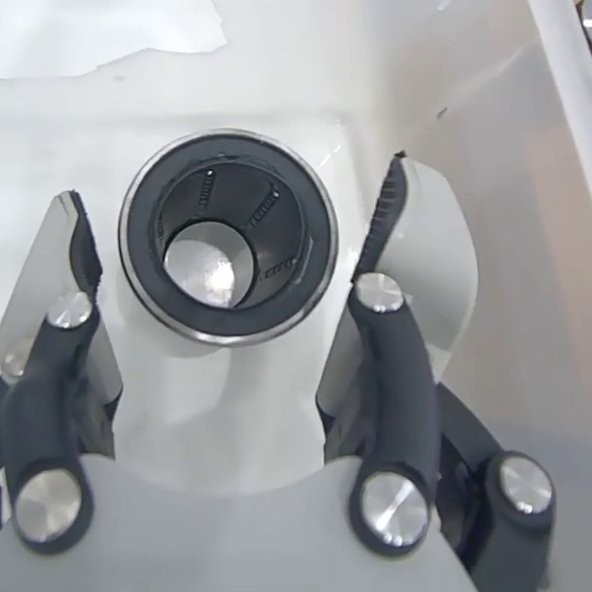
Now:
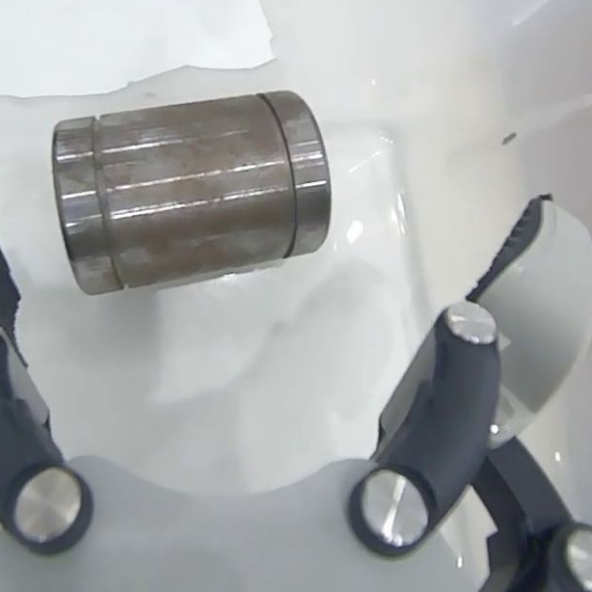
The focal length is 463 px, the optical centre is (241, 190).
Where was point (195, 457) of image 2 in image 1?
hidden
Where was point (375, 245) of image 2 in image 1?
hidden
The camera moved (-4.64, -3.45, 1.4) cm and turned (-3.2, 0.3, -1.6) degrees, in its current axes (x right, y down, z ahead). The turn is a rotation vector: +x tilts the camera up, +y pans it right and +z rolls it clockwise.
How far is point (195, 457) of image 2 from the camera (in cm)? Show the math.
Same point in image 1: hidden, so can't triangulate
Depth by eye ≈ 15.0 cm
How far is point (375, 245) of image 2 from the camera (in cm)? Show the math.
Same point in image 1: hidden, so can't triangulate
Depth by eye ≈ 17.3 cm
